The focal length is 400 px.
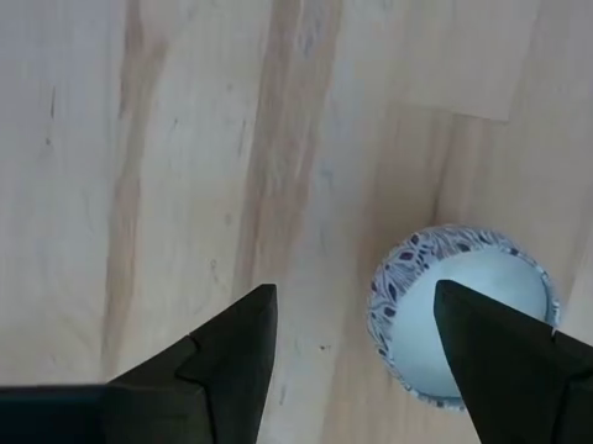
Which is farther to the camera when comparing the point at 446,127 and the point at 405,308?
the point at 446,127

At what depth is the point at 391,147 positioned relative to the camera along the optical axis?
14.9 cm

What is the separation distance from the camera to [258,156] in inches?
5.85

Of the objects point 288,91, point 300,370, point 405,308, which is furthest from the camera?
point 300,370

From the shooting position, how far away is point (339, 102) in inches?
5.70

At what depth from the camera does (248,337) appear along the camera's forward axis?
0.254 ft

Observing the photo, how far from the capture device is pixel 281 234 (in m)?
0.16

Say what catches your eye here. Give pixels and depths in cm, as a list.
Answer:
- tin (471, 323): 8.3 cm

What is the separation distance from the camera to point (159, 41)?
140 millimetres

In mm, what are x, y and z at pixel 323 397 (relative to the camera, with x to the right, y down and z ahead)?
(12, 77, 172)

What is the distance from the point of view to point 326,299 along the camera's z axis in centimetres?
16.2

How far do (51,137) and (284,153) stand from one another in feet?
0.27

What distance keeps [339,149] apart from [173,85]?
0.207 ft

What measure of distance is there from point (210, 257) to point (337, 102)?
7.6 cm

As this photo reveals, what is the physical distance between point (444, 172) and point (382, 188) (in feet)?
0.08

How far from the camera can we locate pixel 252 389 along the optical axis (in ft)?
0.27

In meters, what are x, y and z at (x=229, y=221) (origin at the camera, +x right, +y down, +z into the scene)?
(-0.025, 0.000, 0.154)

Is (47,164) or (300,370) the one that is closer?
(47,164)
